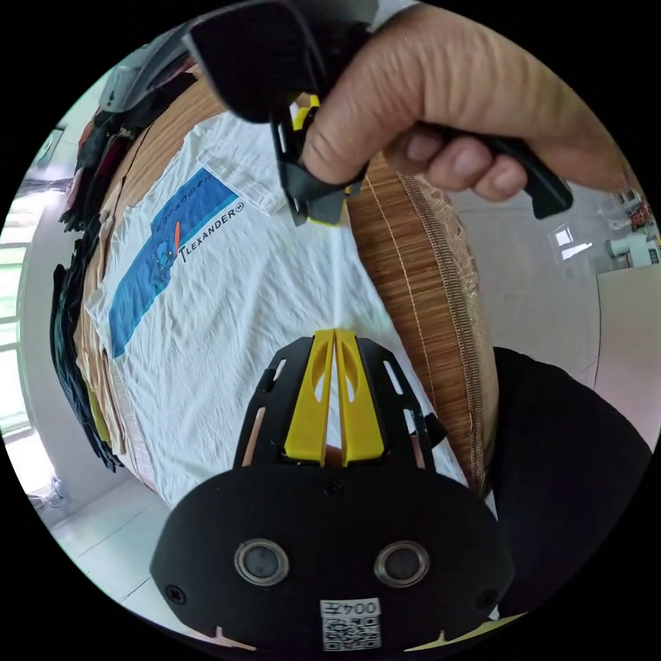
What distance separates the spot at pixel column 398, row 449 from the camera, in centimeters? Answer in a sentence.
The camera sees the spot at pixel column 398, row 449 at a depth of 6.1 centimeters.

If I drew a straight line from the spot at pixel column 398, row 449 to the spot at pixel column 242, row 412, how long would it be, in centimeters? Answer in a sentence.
The Euclidean distance from the spot at pixel column 398, row 449 to the spot at pixel column 242, row 412 measures 24.4 centimeters.

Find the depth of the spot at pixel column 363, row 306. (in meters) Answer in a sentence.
Looking through the camera, the spot at pixel column 363, row 306 is about 0.195 meters away.

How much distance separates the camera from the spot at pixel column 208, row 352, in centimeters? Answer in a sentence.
In this image, the depth of the spot at pixel column 208, row 352 is roughly 24.9 centimeters.

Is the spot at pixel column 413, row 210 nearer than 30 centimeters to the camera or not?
Yes

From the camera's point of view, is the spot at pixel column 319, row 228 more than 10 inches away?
No

